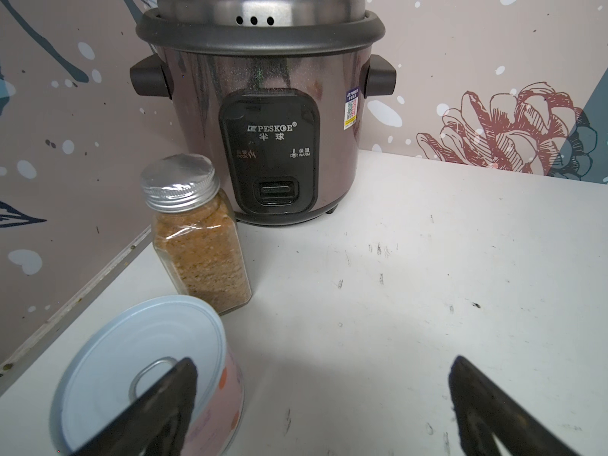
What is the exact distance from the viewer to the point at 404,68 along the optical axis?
0.379 m

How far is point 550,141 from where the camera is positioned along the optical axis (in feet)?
1.224

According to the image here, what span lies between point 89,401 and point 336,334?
0.147m

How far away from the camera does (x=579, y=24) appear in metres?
0.296

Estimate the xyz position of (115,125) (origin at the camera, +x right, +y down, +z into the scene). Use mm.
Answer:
(-208, -107, 297)

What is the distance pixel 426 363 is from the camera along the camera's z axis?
18.6 centimetres

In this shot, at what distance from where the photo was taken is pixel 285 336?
204 mm

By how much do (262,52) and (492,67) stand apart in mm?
370

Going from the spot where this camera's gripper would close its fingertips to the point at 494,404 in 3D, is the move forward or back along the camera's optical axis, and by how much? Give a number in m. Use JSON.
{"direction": "back", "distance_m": 0.027}

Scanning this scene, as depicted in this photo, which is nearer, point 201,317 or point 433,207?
point 201,317

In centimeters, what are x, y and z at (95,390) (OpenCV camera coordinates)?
(-9.5, 7.0, 12.5)

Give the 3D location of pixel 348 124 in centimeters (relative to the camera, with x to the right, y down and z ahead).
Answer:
(4.0, -8.6, 22.3)

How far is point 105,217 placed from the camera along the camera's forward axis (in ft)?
0.998

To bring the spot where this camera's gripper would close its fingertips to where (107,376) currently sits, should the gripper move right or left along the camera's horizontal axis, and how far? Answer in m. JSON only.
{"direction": "left", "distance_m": 0.099}

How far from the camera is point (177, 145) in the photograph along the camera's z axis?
1.249 ft

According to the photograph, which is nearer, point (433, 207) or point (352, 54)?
point (352, 54)

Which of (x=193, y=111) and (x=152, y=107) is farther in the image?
(x=152, y=107)

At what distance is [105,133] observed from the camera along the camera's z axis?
0.947 feet

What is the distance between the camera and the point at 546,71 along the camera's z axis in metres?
0.330

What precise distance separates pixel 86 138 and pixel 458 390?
1.172 feet

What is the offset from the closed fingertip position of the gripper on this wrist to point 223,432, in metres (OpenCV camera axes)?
(-0.051, 0.056, 0.050)

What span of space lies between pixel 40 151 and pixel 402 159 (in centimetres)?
42.7

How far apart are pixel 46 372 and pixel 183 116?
0.199 meters

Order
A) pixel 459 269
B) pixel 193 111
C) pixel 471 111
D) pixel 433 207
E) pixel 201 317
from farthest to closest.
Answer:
pixel 471 111, pixel 433 207, pixel 459 269, pixel 193 111, pixel 201 317

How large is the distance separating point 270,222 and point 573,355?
26.9 cm

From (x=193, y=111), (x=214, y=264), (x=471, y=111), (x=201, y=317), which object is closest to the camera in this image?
(x=201, y=317)

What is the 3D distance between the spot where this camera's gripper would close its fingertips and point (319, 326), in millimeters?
115
